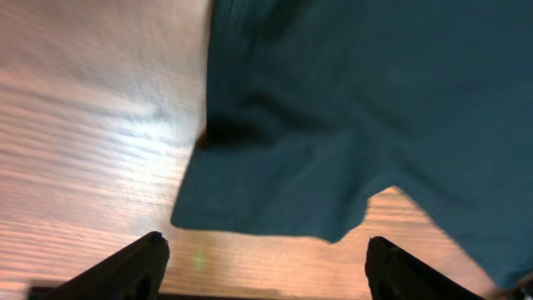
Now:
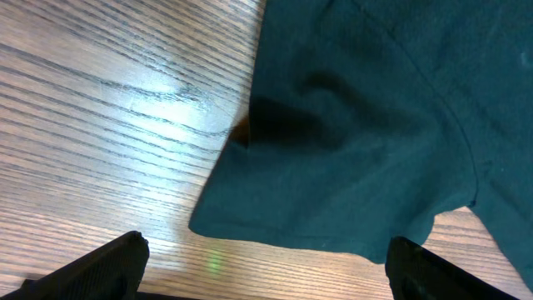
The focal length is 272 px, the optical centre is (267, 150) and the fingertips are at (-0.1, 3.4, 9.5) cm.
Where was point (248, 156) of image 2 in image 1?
[211, 159]
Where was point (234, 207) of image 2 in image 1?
[206, 202]
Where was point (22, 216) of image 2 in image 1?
[31, 225]
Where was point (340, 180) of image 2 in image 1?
[285, 172]
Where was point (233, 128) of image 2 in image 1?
[197, 139]
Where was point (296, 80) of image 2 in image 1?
[237, 100]
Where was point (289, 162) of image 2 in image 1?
[243, 161]
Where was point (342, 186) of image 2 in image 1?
[288, 177]
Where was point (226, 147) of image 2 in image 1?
[193, 154]
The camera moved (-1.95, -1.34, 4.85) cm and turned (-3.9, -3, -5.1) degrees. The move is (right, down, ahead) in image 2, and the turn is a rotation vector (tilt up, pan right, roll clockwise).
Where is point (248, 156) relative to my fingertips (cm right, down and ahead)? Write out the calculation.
Same point in image 1: (211, 159)
Lens distortion: small
With the camera's turn undone = (211, 159) rotated by (3.9, 3, 5.1) degrees = (226, 136)
Parallax in x = 226 - 248 = -22 px
Pixels from centre = 226 - 267 = -41 px
Depth = (focal length * move right - pixels from centre * move ahead) / parallax = (272 * (-1.95) - (-41) * 4.85) / (-22) = (-530.4 - (-198.85)) / (-22) = -331.55 / (-22) = 15.1 cm
Right of the camera = (x - centre x) * depth / focal length = (248 - 267) * 15.1 / 272 = -1.1 cm
Down from the camera = (y - centre y) * depth / focal length = (156 - 150) * 15.1 / 272 = 0.3 cm
Offset = (right, down, depth) - fingertips = (-1.1, 0.3, 15.1) - (-0.1, 3.4, 9.5) = (-1.0, -3.1, 5.6) cm
Would closing now pinch that exact spot? no
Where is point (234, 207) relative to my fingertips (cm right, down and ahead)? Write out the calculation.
Same point in image 1: (206, 202)
Lens distortion: small
With the camera's turn undone = (206, 202) rotated by (3.9, 3, 5.1) degrees = (218, 178)
Parallax in y = 178 - 207 = -29 px
Pixels from centre = 178 - 150 = 28 px
Depth = (focal length * move down - pixels from centre * move ahead) / parallax = (272 * (-1.34) - 28 * 4.85) / (-29) = (-364.48 - 135.8) / (-29) = -500.28 / (-29) = 17.3 cm
Right of the camera = (x - centre x) * depth / focal length = (234 - 267) * 17.3 / 272 = -2.1 cm
Down from the camera = (y - centre y) * depth / focal length = (207 - 150) * 17.3 / 272 = 3.6 cm
Offset = (right, down, depth) - fingertips = (-2.1, 3.6, 17.3) - (-0.1, 3.4, 9.5) = (-2.0, 0.2, 7.8) cm
Would closing now pinch that exact spot? no
